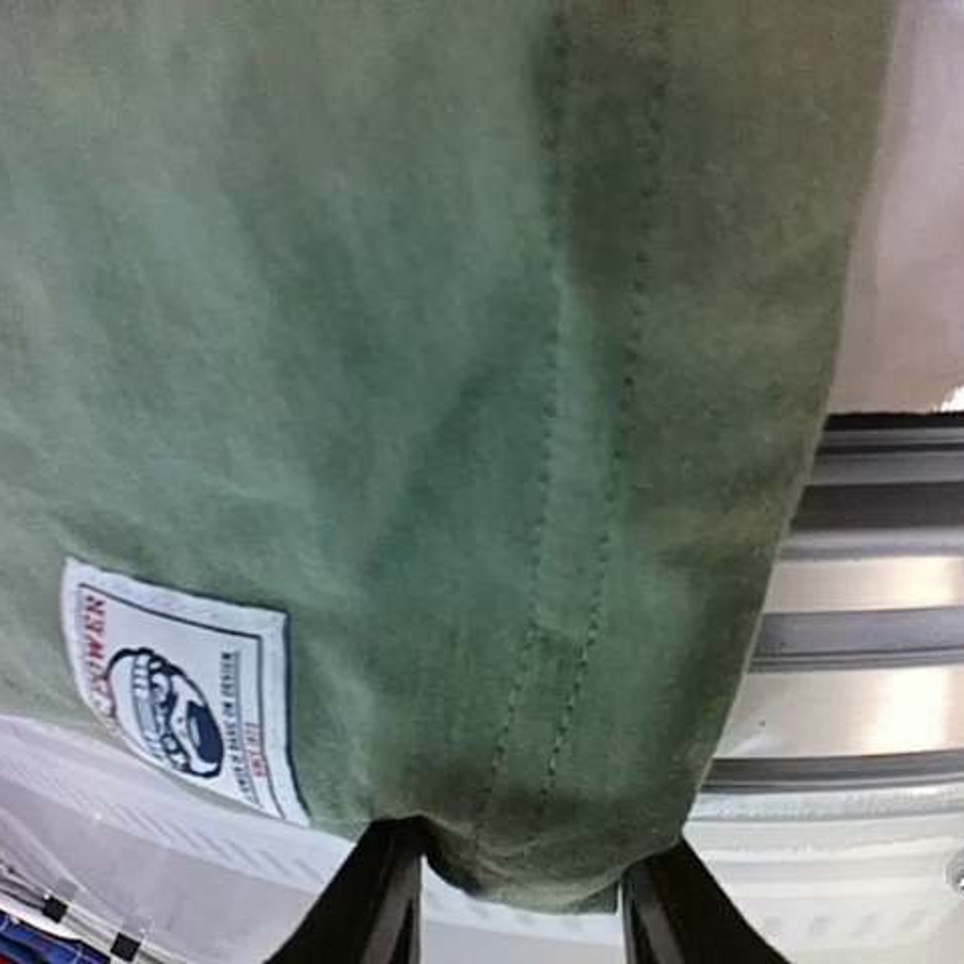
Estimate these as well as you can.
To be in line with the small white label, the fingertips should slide five centimetres to the left.
